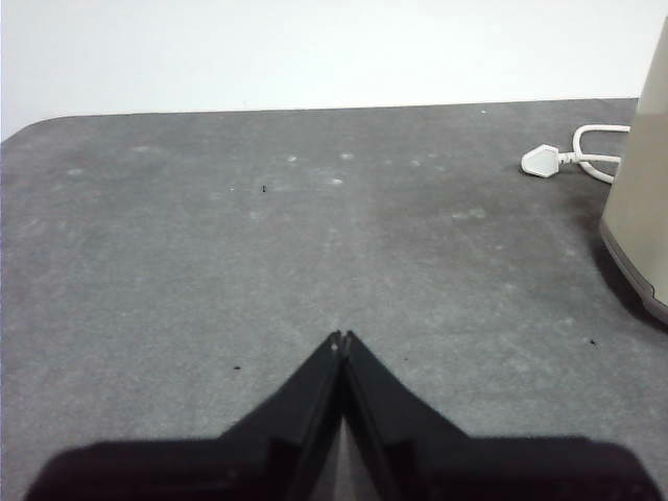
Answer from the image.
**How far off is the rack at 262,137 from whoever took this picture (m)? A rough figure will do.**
no rack in this image

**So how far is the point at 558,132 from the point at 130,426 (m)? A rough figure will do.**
0.59 m

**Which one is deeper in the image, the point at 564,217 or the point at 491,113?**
the point at 491,113

